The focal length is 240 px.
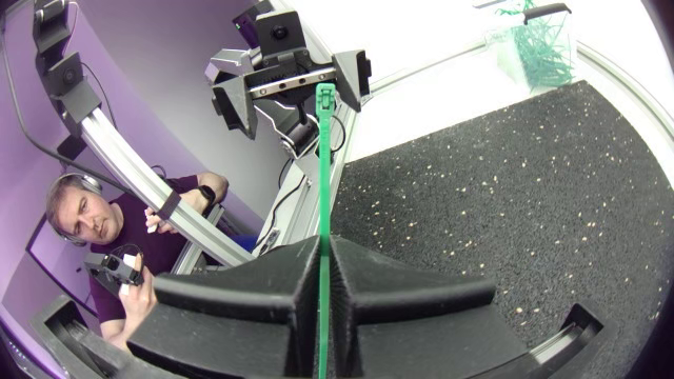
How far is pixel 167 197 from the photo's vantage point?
0.23 m

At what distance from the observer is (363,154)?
54.3 centimetres

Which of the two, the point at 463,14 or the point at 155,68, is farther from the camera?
the point at 155,68

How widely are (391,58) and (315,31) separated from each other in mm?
261

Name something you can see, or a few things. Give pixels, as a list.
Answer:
- tie [322, 158]

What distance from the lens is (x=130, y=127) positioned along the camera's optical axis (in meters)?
0.93

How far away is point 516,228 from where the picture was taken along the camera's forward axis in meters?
0.21

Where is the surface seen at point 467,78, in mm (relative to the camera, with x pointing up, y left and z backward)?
(256, -360, -502)

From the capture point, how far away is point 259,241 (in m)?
0.52

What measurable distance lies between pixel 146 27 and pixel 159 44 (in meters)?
0.20

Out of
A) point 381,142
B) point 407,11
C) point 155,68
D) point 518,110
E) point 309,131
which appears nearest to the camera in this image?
point 518,110

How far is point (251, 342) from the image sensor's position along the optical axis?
0.03m

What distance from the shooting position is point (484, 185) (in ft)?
0.91

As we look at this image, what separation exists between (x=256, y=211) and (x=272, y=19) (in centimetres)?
144.9

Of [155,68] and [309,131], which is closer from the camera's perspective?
[309,131]

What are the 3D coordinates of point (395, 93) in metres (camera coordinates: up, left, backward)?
(0.260, -0.210, -0.684)

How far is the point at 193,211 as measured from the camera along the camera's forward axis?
25.7cm

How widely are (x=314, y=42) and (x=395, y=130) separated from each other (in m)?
0.40
